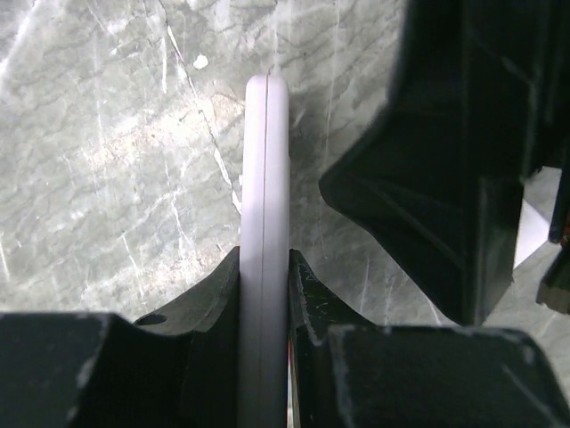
1. In this image, which is closer: the surface at (313, 21) or the surface at (65, 268)?
A: the surface at (65, 268) B: the surface at (313, 21)
B
2. please estimate depth for the surface at (534, 247)
A: 4.2 inches B: 7.1 inches C: 20.1 inches D: 11.9 inches
B
3. Let me check the distance from the surface at (420, 67) to the surface at (144, 29).
A: 12.0 inches B: 1.4 inches C: 2.9 inches D: 5.9 inches
D
